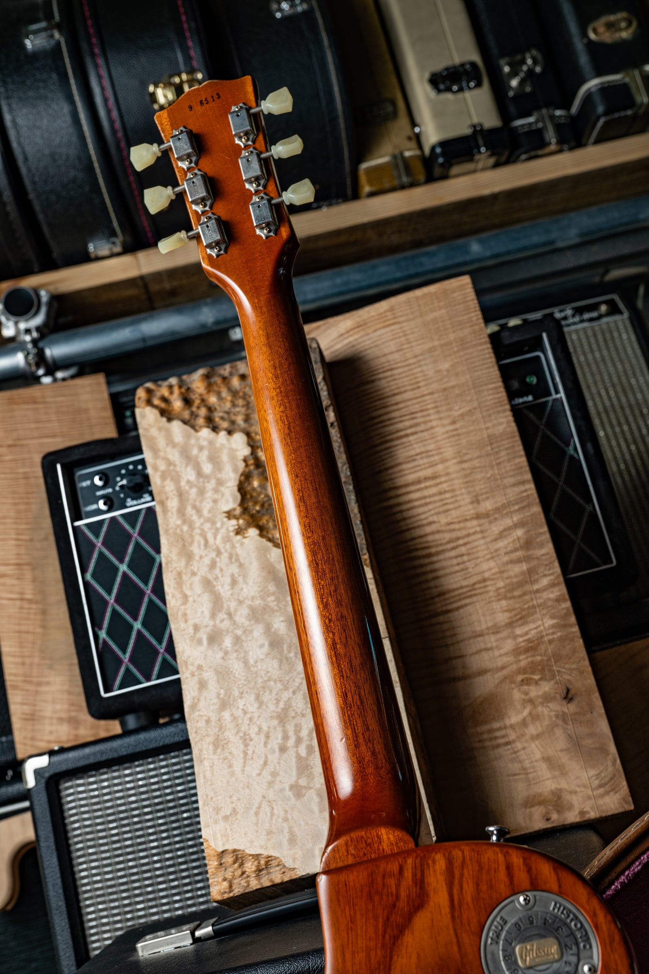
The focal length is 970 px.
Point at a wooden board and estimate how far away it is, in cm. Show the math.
Pixel: (470, 570)
Edges: (388, 301), (544, 827)
Size in pixels = √((544 - 388)² + (827 - 301)²) = 549 px
Actual size ≈ 50.9 cm
Depth = focal length × actual size / size in pixels = 970 × 50.9 / 549 = 89.9 cm
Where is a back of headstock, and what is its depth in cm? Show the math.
Pixel: (229, 182)
Edges: (207, 83), (248, 297)
Size in pixels = √((248 - 207)² + (297 - 83)²) = 218 px
Actual size ≈ 18.1 cm
Depth = focal length × actual size / size in pixels = 970 × 18.1 / 218 = 80.5 cm
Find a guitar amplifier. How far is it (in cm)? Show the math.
Pixel: (113, 576)
Edges: (90, 443), (136, 712)
Size in pixels = √((136 - 90)² + (712 - 443)²) = 273 px
Actual size ≈ 28.9 cm
Depth = focal length × actual size / size in pixels = 970 × 28.9 / 273 = 102.7 cm
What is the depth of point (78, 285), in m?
1.332
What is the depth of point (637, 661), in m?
0.987
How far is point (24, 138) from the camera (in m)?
1.250
